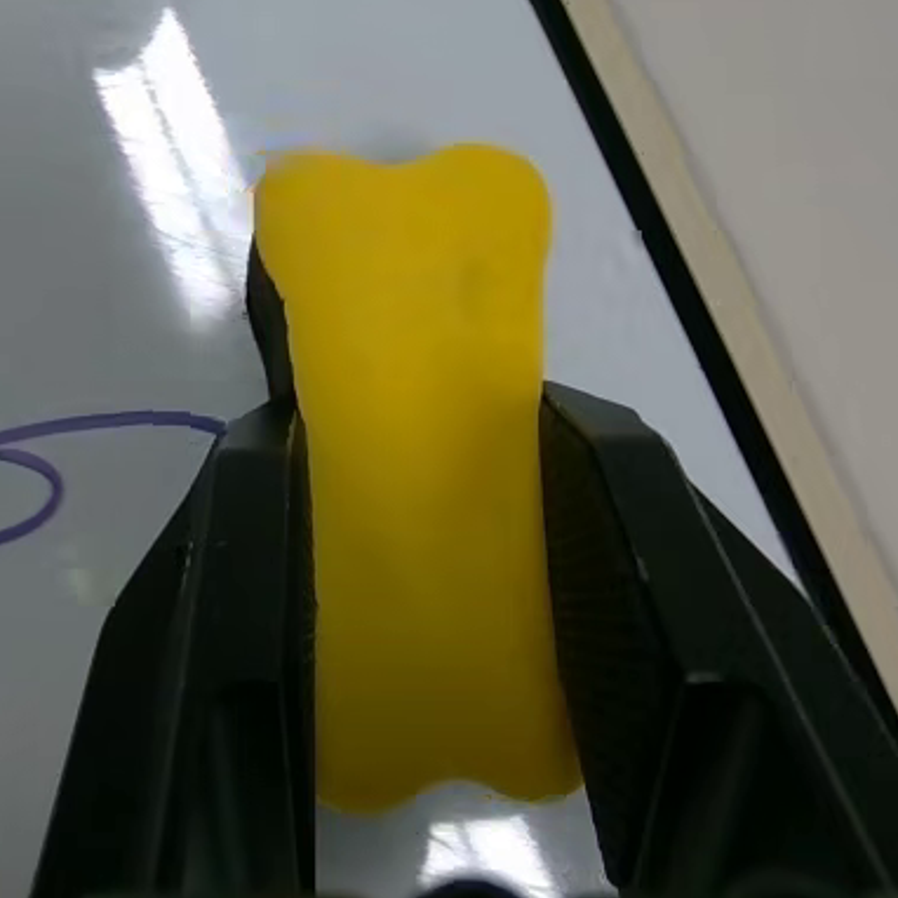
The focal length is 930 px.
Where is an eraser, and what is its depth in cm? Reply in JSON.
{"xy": [417, 464], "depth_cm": 9.1}
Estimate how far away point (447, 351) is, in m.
0.095
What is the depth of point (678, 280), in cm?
12.1
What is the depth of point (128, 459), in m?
0.119
